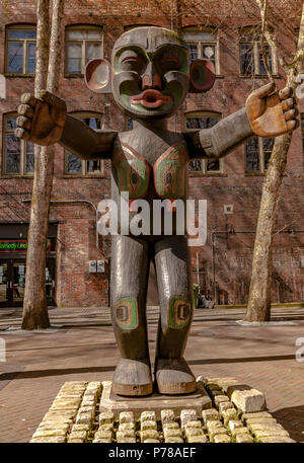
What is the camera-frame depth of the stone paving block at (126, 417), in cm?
245.8
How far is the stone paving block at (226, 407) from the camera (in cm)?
271.1
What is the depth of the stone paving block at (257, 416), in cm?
256.2
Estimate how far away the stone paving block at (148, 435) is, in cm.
230.1
